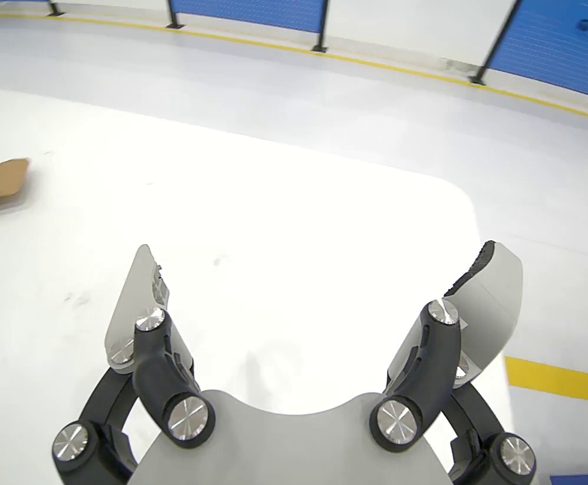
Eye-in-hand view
**Question:** Is point (145, 361) or the pale grey base plate seen at (291, 472) the nearer one?
**Answer:** pale grey base plate seen at (291, 472)

**Question:** What's the camera depth reading for point (580, 111) in m? Digits only.
**Answer:** 2.25

**Question:** In three-dimensional space, how far apart are the pale grey base plate seen at (291, 472) and point (222, 102) in m? Digits only.
**Answer:** 2.04

**Question:** Nearer to camera: point (419, 361), or point (274, 82)?
**Answer:** point (419, 361)

**Question:** I want to know how far point (264, 87) is from the camera. In m, please. Digits only.
**Answer:** 1.97

**Question:** Give the 3D distance separating point (264, 87) and point (145, 361). In m, please. Digits only.
**Answer:** 2.21

**Question:** Given 0.82 m, is point (222, 102) nearer the camera than that? Write 1 for yes and 0 for no.
**Answer:** 0

**Question:** how far is it point (580, 111) to point (544, 66)
In m, please. Digits only.
**Answer:** 0.63

